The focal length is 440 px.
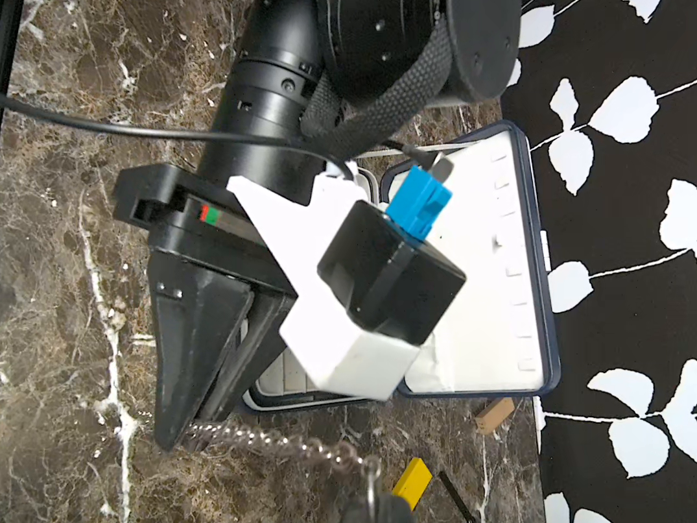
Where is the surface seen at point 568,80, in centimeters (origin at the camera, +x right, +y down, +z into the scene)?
(38.2, -29.2, 73.5)

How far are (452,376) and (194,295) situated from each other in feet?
1.019

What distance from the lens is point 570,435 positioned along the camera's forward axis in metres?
0.652

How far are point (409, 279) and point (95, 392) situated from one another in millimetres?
343

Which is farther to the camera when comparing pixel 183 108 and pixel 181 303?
pixel 183 108

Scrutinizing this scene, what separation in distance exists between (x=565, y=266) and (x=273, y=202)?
65.6 centimetres

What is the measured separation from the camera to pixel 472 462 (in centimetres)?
58.7

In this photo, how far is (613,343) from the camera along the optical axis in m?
0.618

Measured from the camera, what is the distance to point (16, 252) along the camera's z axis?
35.6cm

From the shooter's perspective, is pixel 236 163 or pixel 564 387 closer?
pixel 236 163

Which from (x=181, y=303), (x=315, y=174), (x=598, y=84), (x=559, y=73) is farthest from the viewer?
(x=559, y=73)

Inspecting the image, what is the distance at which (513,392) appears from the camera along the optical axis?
0.372 metres

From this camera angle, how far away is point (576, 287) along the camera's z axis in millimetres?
675

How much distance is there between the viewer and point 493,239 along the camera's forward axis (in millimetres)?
415

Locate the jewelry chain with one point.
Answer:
[280, 440]

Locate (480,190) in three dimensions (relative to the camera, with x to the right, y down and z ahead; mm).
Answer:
(135, -67, 435)

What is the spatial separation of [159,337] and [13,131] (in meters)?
0.312

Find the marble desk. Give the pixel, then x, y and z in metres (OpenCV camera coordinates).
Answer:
(58, 505), at (-0.218, 0.171, 0.337)

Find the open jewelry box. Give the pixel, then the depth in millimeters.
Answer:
(489,303), 403 millimeters

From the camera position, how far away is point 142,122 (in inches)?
17.07
